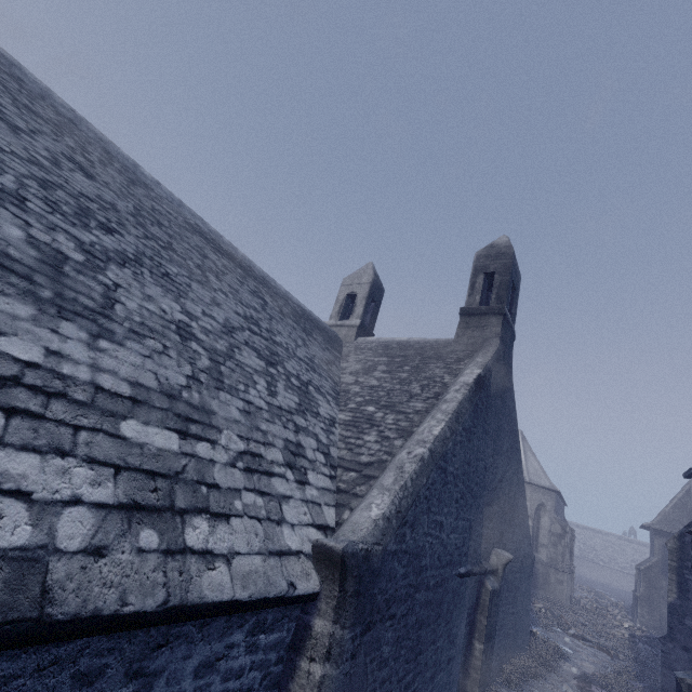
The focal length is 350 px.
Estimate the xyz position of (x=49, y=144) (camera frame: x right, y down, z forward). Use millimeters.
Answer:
(-4577, -3110, 5336)

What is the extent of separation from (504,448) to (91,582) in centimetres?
1044

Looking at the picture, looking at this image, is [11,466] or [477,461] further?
[477,461]

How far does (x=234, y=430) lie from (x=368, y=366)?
6.53 meters

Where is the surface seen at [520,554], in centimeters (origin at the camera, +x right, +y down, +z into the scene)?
(590, 703, 1169)

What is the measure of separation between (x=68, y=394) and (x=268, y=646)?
281 centimetres

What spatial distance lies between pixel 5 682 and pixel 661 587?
38166 mm

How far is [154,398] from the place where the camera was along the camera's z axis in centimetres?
336

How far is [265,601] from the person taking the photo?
9.50 ft

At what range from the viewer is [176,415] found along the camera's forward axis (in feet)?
11.3

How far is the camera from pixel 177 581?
2.35m

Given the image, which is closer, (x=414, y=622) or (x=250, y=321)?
(x=414, y=622)

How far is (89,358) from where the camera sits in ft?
10.00

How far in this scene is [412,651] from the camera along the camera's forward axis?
495 cm

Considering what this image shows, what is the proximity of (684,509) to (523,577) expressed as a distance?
25111 millimetres

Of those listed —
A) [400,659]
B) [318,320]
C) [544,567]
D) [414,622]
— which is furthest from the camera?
[544,567]

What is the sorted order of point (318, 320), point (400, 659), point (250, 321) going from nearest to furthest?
point (400, 659) < point (250, 321) < point (318, 320)

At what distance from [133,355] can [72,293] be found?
82 centimetres

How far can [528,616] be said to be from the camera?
12359mm

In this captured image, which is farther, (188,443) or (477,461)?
(477,461)

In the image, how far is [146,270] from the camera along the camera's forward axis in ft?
16.1

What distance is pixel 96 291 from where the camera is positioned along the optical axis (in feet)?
12.3

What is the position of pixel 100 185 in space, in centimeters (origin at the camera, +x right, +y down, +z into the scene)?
(-409, -267, 575)
